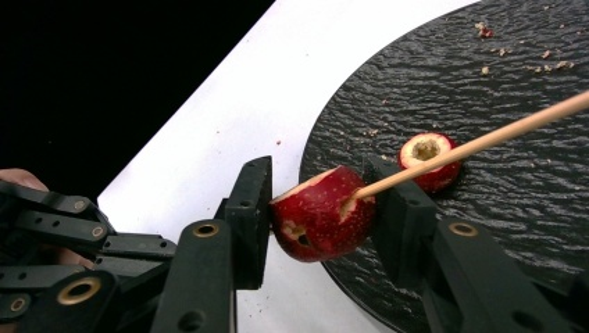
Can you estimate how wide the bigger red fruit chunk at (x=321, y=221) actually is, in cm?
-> 2.6cm
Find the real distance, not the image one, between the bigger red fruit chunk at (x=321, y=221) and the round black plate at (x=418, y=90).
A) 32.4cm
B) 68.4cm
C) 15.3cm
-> C
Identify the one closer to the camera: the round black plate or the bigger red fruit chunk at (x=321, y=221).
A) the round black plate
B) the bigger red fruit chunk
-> B
